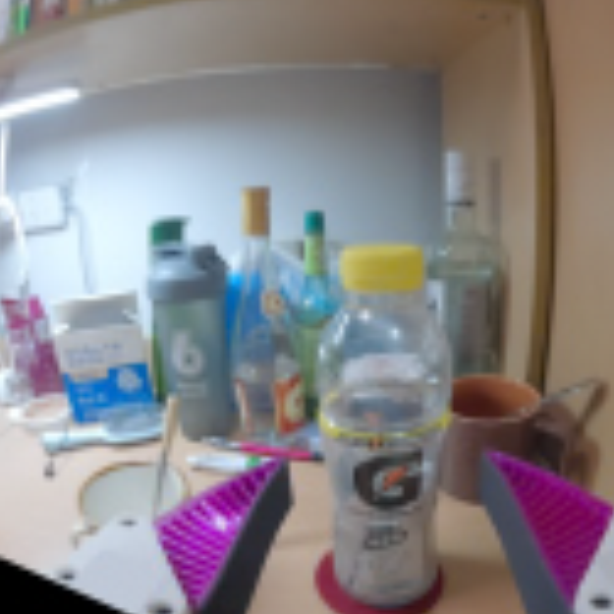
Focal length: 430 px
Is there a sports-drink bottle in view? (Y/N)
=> Y
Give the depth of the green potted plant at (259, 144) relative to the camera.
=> I can't answer that: there isn't a green potted plant in the photo.
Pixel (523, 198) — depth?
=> 375 millimeters
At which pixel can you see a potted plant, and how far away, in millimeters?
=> I don't see a potted plant.
